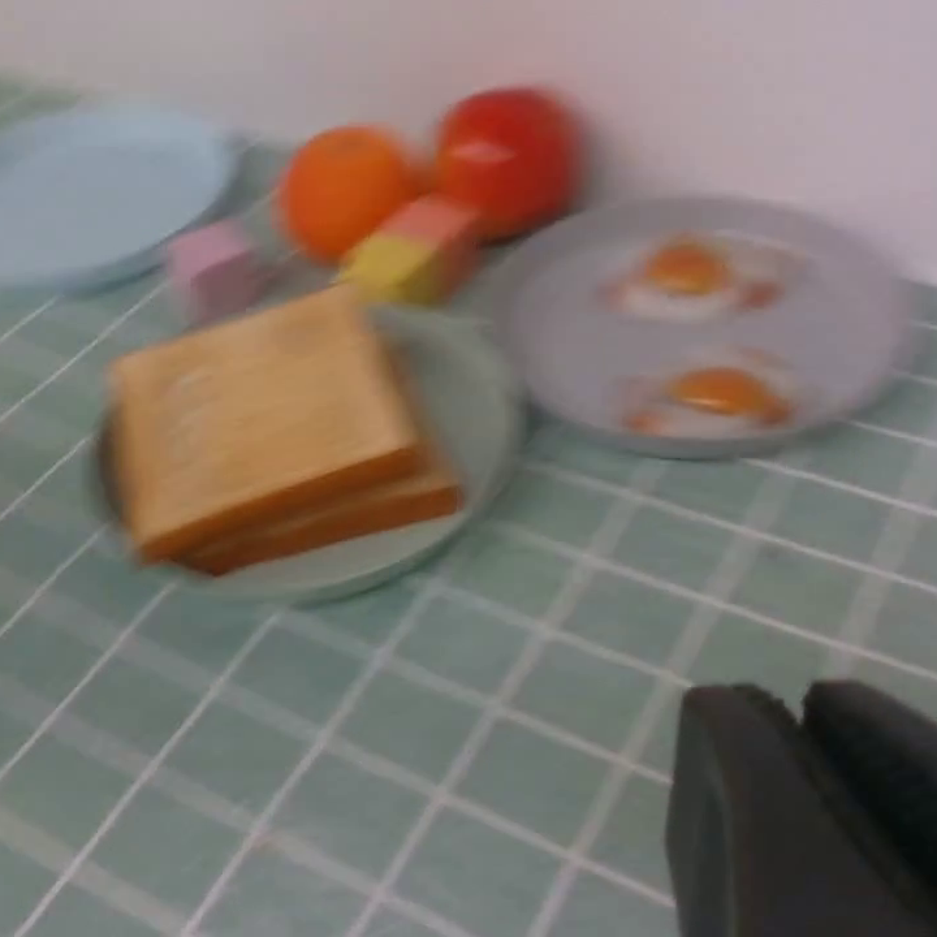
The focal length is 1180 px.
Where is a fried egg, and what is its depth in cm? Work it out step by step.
Pixel: (704, 277)
Edge pixels: (620, 277), (787, 277)
Apparent size = 787 − 620 = 167 px
True size ≈ 7.7 cm
Distance from the camera = focal length × true size ÷ apparent size = 1180 × 7.7 ÷ 167 = 54.4 cm
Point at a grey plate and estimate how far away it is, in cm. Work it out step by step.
Pixel: (837, 327)
Edge pixels: (496, 327), (914, 327)
Apparent size = 914 − 496 = 418 px
True size ≈ 18.3 cm
Distance from the camera = focal length × true size ÷ apparent size = 1180 × 18.3 ÷ 418 = 51.7 cm
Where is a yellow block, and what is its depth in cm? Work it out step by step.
Pixel: (392, 268)
Edge pixels: (345, 264), (439, 271)
Apparent size = √((439 − 345)² + (271 − 264)²) = 94 px
True size ≈ 4.6 cm
Distance from the camera = focal length × true size ÷ apparent size = 1180 × 4.6 ÷ 94 = 57.7 cm
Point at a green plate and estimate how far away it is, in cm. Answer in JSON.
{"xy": [456, 366], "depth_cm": 54.1}
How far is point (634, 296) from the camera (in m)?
0.574
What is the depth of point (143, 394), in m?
0.519
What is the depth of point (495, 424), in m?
0.510
